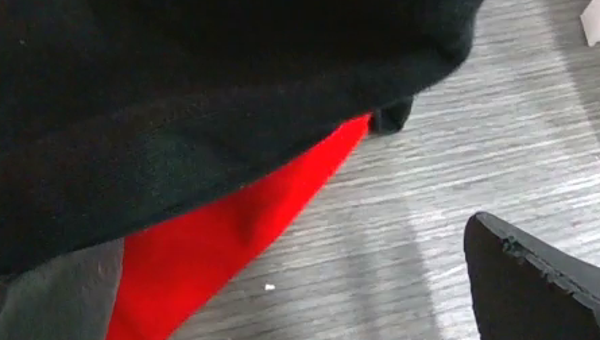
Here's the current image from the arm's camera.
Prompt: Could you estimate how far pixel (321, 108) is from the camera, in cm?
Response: 7.5 centimeters

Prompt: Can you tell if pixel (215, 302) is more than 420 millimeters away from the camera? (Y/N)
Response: N

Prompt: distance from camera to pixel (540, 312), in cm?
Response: 10.4 centimeters

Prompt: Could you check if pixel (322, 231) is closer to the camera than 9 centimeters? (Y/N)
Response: N

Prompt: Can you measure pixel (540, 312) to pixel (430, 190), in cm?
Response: 10.0 centimeters

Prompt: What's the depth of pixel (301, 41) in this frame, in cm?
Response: 7.5 centimeters

